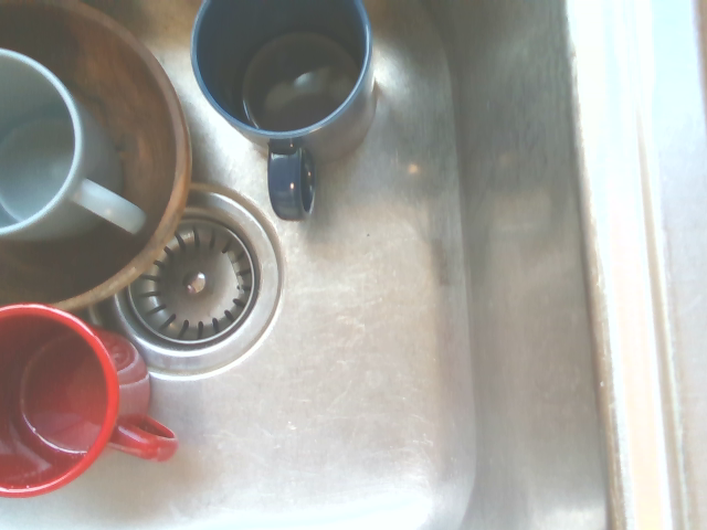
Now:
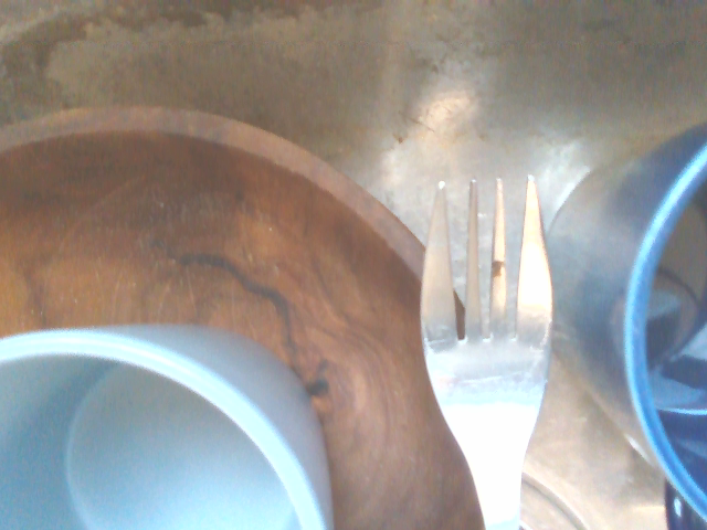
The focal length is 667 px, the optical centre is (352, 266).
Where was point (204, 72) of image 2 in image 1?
out of view
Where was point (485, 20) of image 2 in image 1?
out of view
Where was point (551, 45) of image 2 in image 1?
out of view
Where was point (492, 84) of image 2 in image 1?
out of view
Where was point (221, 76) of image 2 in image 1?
out of view
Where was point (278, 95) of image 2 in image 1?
out of view
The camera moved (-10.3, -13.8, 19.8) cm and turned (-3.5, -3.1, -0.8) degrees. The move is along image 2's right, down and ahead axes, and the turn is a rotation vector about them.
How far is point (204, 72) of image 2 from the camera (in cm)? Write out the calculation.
Same point in image 1: out of view, so can't triangulate
Depth by eye ≈ 20.9 cm
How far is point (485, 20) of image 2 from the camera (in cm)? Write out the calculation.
Same point in image 1: out of view, so can't triangulate
Depth by eye ≈ 20.5 cm
